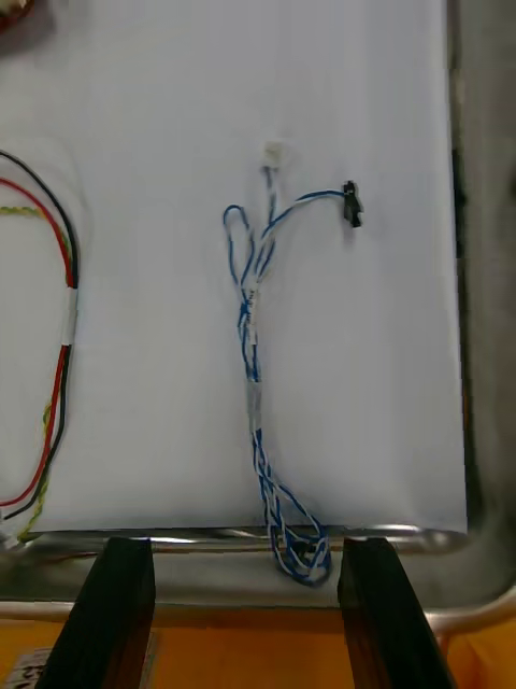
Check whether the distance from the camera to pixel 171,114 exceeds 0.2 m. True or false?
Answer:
false
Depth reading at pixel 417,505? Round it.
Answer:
~0.17 m
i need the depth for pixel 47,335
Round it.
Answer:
~0.18 m
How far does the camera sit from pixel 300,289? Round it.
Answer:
~0.16 m
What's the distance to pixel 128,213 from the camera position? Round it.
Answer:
~0.16 m
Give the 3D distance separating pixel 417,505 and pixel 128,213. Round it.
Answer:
~0.16 m
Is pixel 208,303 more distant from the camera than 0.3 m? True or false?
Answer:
false
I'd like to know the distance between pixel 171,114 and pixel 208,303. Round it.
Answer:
~0.07 m
